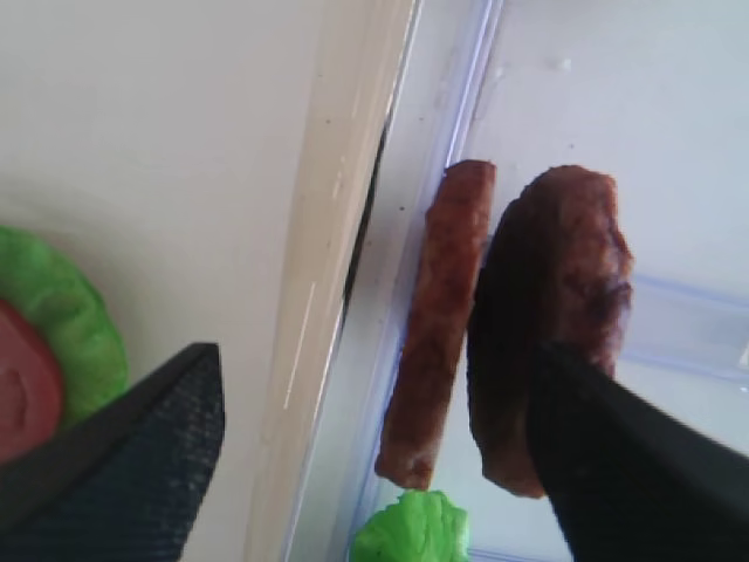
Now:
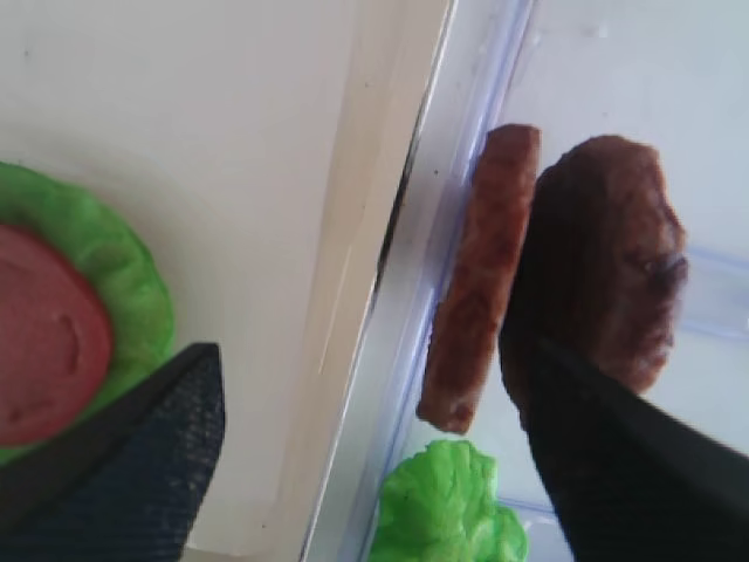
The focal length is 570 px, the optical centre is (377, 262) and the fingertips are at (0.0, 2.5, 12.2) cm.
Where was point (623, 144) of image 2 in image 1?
[580, 173]
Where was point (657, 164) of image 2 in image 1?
[611, 191]
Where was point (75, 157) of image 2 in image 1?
[29, 201]
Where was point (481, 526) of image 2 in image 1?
out of view
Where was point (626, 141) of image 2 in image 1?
[585, 170]
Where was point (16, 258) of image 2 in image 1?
out of view
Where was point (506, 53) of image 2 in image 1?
[468, 86]
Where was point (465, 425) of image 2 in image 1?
[425, 481]
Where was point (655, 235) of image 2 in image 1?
[597, 258]
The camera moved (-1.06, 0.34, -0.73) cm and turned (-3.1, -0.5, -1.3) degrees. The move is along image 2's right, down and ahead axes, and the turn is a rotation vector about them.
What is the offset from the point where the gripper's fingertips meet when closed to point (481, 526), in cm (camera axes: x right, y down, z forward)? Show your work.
Same point in image 1: out of view, so can't triangulate
Depth by eye: about 19.5 cm
Right of the camera = (x - centre x) * depth / focal length = (481 - 377) * 19.5 / 570 = 3.6 cm
Down from the camera = (y - centre y) * depth / focal length = (526 - 262) * 19.5 / 570 = 9.0 cm
From the fingertips = (right, down, depth) - fingertips = (3.6, 9.0, 19.5) - (0.0, 2.5, 12.2) = (3.6, 6.5, 7.3) cm
Would the fingertips close on that exact spot? no
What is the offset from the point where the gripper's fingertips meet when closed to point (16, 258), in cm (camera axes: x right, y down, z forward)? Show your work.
Same point in image 1: out of view, so can't triangulate
Depth by eye: about 18.2 cm
Right of the camera = (x - centre x) * depth / focal length = (16 - 377) * 18.2 / 570 = -11.5 cm
Down from the camera = (y - centre y) * depth / focal length = (258 - 262) * 18.2 / 570 = -0.1 cm
From the fingertips = (right, down, depth) - fingertips = (-11.5, -0.1, 18.2) - (0.0, 2.5, 12.2) = (-11.5, -2.6, 6.0) cm
Would the fingertips close on that exact spot? no
